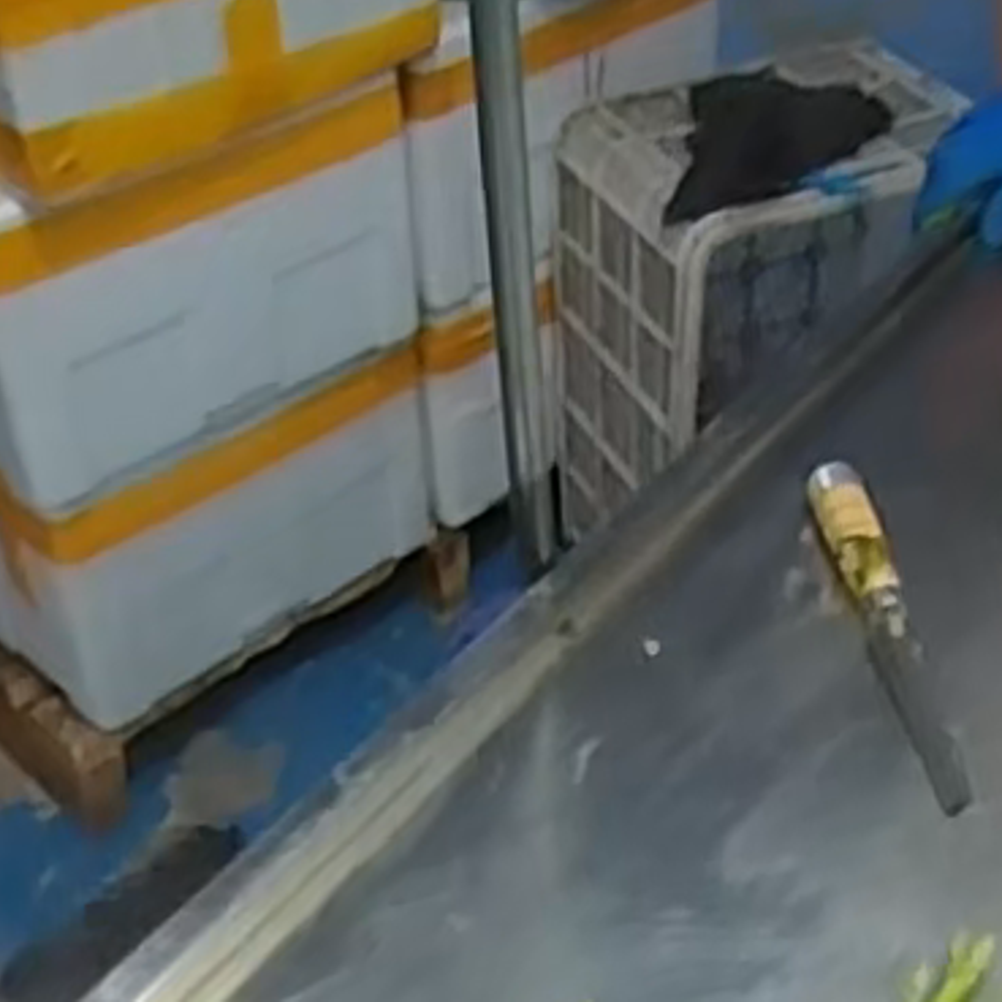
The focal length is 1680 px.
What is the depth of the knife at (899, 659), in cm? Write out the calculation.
Opposite edges: (823, 462), (955, 814)
Actual size parallel to the image plane ≈ 17.4 cm
Size in the image = √((955 − 823)² + (814 − 462)²) = 376 px
Distance from the camera = focal length × actual size / size in the image = 1680 × 17.4 / 376 = 77.7 cm
